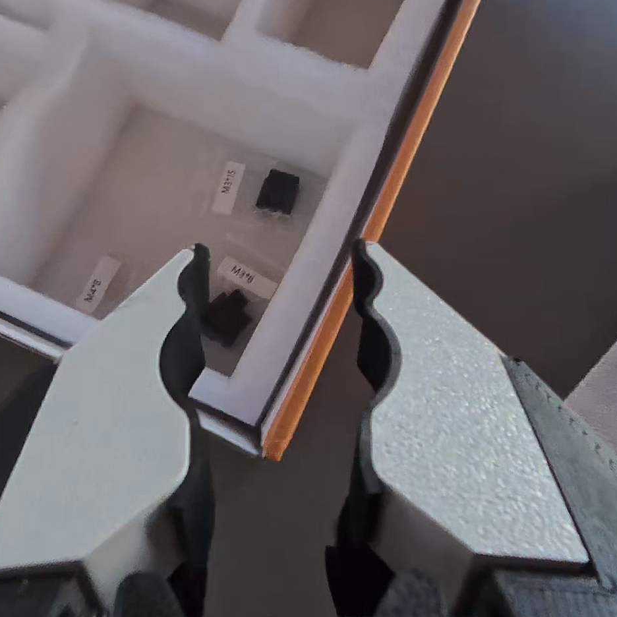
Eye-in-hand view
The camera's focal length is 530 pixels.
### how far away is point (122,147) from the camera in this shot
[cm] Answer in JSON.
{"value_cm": 27.3}

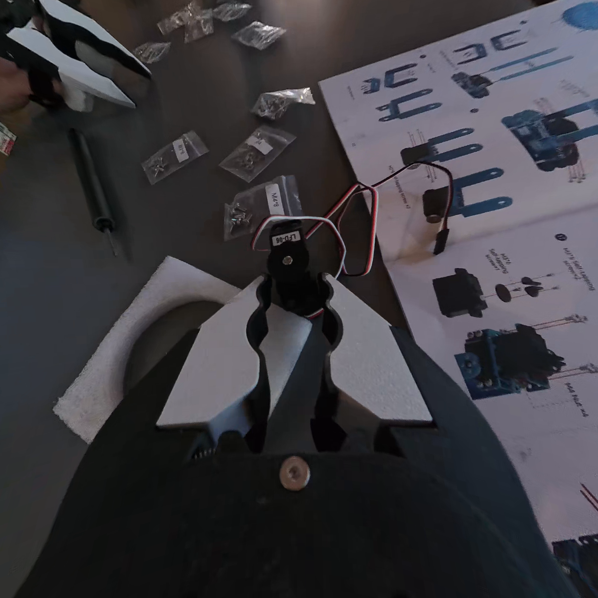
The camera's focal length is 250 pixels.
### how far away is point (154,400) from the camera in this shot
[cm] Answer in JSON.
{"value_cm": 6.9}

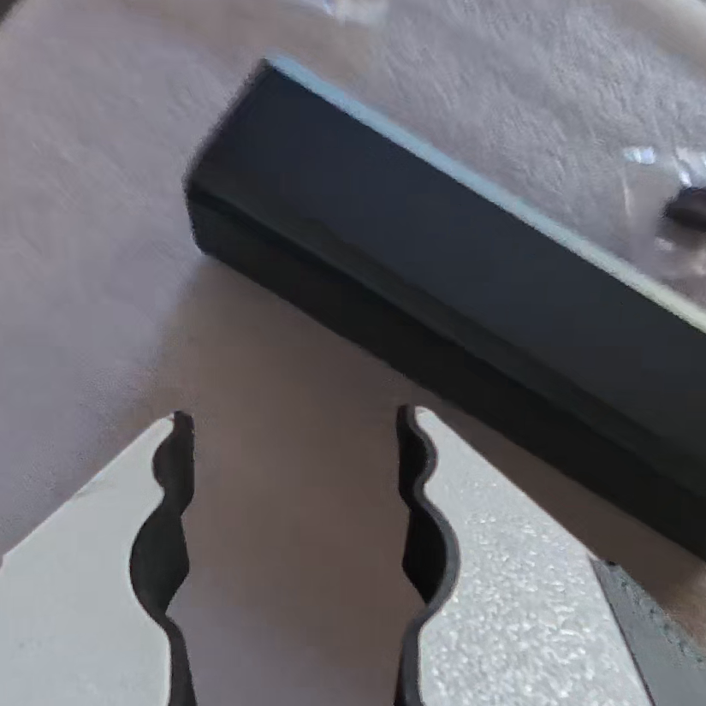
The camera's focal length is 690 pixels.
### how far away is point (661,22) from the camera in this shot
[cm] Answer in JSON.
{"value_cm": 25.4}

